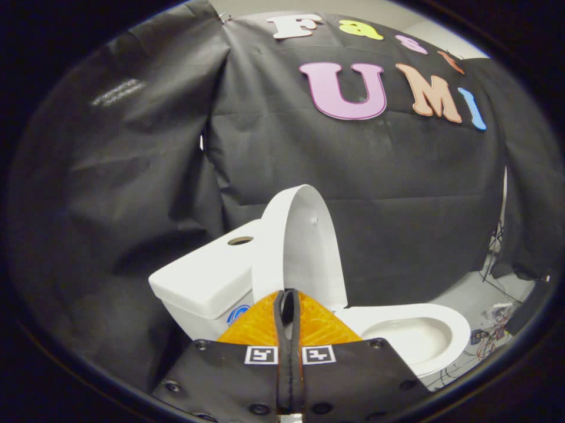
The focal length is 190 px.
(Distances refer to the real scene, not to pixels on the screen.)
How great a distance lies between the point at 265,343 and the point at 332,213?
60.4 centimetres

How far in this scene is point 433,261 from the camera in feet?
2.074

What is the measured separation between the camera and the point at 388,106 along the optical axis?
51.6cm

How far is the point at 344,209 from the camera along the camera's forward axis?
63.6 cm

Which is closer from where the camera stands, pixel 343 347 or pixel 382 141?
pixel 343 347

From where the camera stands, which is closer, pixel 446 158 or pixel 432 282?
pixel 446 158

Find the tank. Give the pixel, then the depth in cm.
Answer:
[206,279], 18.9 cm

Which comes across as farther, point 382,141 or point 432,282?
point 432,282

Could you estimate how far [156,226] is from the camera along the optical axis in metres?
0.343

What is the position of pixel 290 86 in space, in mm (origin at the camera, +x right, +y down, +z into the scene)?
(20, -520, 557)

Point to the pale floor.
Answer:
(471,291)

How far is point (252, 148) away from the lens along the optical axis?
0.622 m

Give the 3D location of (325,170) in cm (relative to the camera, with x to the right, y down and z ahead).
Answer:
(14.2, -15.7, 61.7)

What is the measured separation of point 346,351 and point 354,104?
28.77 inches

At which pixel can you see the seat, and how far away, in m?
[424,338], 0.290 m

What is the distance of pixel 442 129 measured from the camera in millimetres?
501

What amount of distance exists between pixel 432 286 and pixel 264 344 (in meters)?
1.021

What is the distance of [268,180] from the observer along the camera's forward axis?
2.104 ft

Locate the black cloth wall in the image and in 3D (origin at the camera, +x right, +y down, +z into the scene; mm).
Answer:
(382, 194), at (346, -72, 603)

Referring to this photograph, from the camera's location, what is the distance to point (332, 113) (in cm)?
56.6

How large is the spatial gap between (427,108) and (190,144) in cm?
84.9

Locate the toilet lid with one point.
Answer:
(303, 247)
